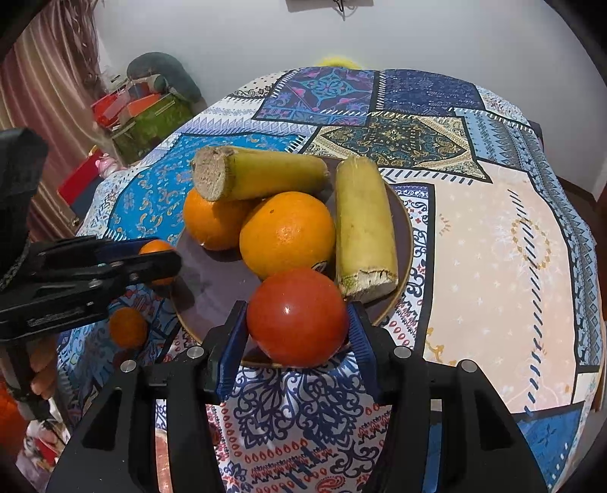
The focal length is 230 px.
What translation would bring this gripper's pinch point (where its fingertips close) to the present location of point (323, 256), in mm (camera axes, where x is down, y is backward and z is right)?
(-34, -5, 14)

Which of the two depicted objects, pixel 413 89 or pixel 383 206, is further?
pixel 413 89

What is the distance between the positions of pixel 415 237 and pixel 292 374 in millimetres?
135

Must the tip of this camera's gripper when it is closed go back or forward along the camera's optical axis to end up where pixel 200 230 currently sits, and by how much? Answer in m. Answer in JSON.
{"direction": "forward", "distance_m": 0.036}

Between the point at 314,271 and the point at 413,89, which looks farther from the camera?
the point at 413,89

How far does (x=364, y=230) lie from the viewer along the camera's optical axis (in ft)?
0.417

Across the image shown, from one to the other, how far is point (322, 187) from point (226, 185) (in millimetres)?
95

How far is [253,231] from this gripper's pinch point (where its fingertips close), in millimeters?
57

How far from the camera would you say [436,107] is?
295 millimetres

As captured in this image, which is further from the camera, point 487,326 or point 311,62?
point 311,62

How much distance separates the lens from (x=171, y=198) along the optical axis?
260mm

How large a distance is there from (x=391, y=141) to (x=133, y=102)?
1442mm

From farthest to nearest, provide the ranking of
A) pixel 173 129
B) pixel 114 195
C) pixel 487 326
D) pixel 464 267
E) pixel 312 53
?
1. pixel 173 129
2. pixel 312 53
3. pixel 114 195
4. pixel 464 267
5. pixel 487 326

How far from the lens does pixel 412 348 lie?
12.4 cm

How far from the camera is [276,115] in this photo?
36.4 cm

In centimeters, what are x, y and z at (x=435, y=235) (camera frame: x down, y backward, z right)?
(-1.3, -16.5, 11.1)

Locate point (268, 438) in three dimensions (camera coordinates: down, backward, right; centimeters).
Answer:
(10.9, -10.4, -1.7)

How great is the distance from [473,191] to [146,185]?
1.330ft

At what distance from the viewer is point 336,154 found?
26.9 cm

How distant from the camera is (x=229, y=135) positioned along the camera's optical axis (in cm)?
35.7

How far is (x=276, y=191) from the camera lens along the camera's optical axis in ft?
0.505

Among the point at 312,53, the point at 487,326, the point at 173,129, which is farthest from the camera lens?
the point at 173,129

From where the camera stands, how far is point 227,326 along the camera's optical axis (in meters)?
0.094

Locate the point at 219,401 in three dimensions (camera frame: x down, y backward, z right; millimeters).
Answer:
(50, -64, -26)

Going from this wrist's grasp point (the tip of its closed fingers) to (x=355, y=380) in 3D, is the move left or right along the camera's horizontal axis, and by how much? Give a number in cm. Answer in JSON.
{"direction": "right", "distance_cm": 3.3}

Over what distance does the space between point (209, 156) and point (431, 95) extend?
1.387 feet

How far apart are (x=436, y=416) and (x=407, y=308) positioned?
76mm
